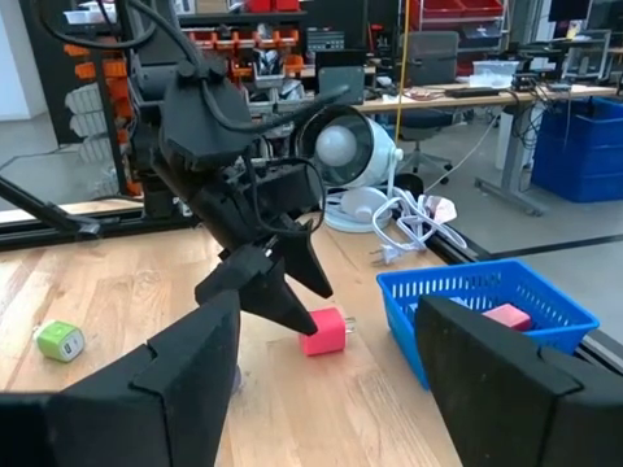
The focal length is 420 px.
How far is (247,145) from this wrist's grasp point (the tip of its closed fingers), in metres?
0.214

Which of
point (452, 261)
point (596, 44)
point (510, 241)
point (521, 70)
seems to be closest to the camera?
point (452, 261)

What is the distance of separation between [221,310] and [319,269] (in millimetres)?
326

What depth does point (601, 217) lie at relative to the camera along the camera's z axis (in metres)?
2.694

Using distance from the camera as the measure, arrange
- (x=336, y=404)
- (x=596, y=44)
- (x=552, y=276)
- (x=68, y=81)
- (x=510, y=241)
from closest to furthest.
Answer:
(x=336, y=404)
(x=552, y=276)
(x=510, y=241)
(x=68, y=81)
(x=596, y=44)

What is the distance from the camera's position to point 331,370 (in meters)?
0.383

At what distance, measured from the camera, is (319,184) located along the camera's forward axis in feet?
1.203

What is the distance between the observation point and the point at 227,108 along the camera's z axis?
0.981 feet

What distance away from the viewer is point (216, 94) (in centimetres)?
29.9

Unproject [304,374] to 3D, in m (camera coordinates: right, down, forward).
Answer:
(-0.007, 0.126, 0.378)

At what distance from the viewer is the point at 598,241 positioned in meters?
2.392

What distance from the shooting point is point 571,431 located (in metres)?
0.057

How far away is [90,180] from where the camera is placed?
3032 millimetres

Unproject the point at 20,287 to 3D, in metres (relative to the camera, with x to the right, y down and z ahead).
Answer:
(-0.373, 0.069, 0.511)

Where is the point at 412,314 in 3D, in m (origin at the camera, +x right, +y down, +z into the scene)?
(0.097, 0.079, 0.416)

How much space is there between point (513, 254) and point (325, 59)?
4.666ft

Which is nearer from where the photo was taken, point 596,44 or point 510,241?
point 510,241

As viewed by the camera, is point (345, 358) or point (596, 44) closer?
point (345, 358)

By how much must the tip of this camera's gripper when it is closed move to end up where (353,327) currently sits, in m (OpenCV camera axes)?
(0.039, 0.078, 0.328)

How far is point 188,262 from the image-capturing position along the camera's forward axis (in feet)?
1.860

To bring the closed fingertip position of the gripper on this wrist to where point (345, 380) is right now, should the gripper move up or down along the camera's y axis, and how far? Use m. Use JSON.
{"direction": "down", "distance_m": 0.111}

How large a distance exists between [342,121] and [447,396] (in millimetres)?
532

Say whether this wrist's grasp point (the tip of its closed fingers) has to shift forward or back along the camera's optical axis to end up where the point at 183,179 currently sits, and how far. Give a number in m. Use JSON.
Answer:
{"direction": "forward", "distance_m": 0.220}

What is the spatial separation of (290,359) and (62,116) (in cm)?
413.5

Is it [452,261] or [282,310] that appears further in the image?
[452,261]

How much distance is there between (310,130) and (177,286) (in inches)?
10.99

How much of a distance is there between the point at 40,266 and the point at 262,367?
0.383 metres
